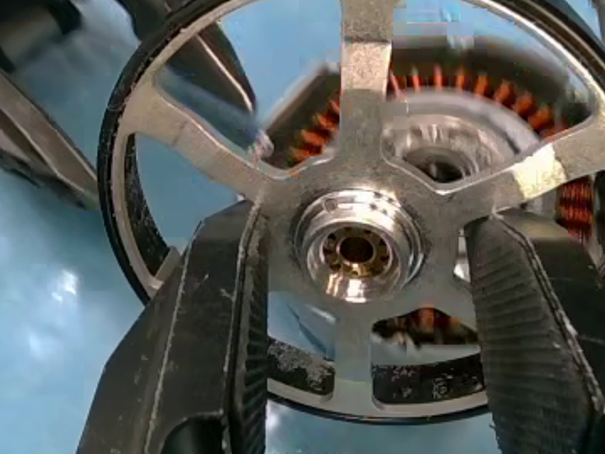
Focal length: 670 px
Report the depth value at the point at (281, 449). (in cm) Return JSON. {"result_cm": 17}
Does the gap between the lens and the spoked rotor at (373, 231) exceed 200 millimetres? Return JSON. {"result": false}
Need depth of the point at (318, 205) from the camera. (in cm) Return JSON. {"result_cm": 10}
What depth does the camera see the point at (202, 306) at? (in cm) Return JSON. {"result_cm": 7}
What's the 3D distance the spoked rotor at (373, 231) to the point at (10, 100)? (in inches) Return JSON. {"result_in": 4}
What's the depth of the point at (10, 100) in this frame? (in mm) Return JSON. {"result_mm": 157}
